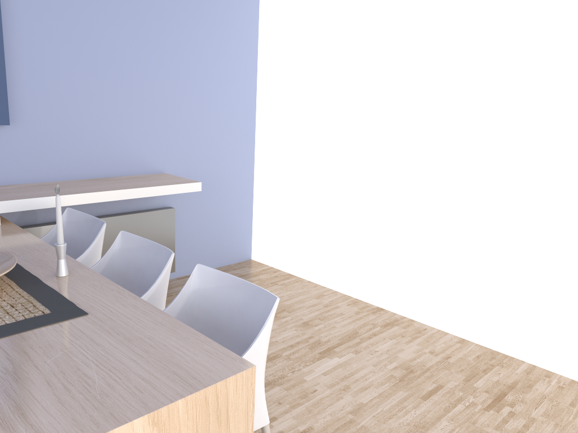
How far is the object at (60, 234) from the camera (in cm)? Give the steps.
Edge pixels: (57, 184), (62, 276)
Actual span ~ 34.1 cm
Span in pixels = sqrt((62 - 57)**2 + (276 - 184)**2) = 92 px
Focal length ~ 500 px
Distance = focal length * actual span / span in pixels = 500 * 34.1 / 92 = 185.3 cm
